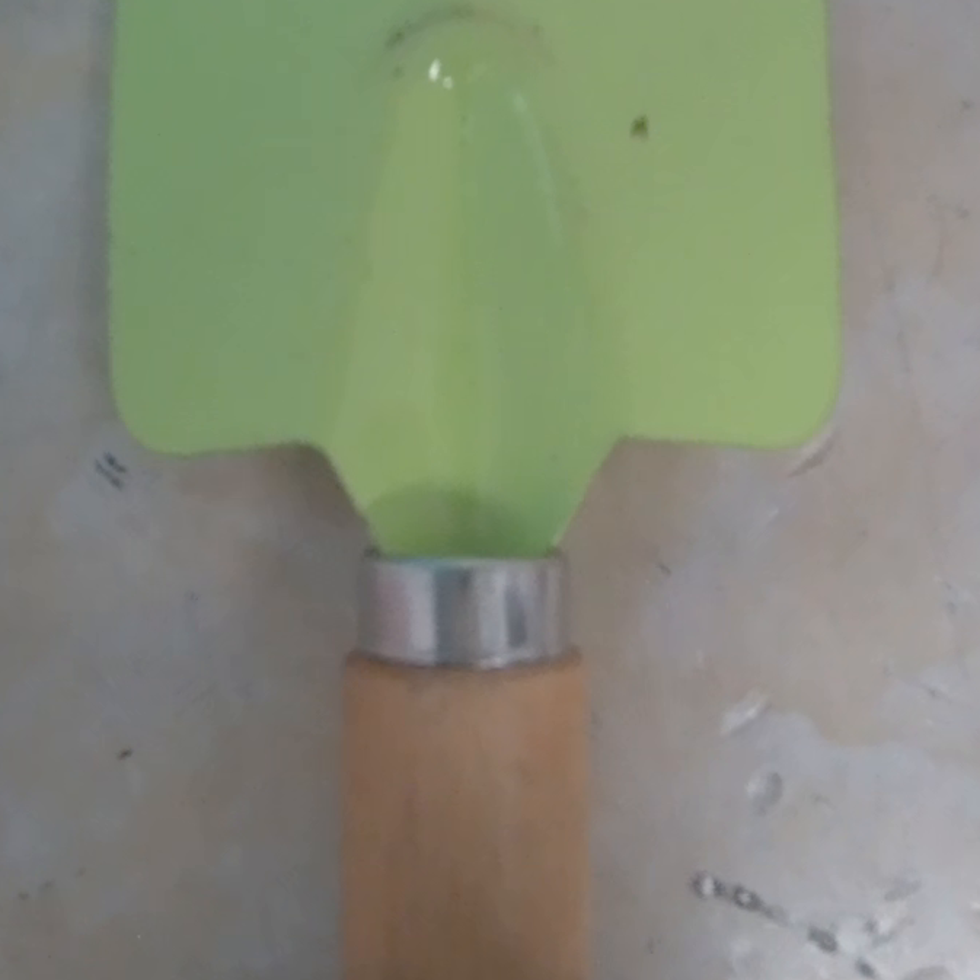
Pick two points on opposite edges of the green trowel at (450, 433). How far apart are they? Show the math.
Physical size ≈ 6.3 cm
Endpoints: (134, 433), (810, 433)
Size in the image = 810 − 134 = 676 px
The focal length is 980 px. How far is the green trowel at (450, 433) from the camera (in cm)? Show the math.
Depth = focal length × physical size / size in the image = 980 × 6.3 / 676 = 9.1 cm
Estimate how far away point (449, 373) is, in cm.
8.7
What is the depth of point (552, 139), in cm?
9.0
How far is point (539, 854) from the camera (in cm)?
7.9
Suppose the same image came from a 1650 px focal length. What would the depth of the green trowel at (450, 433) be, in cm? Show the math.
Depth = focal length × physical size / size in the image = 1650 × 6.3 / 676 = 15.4 cm
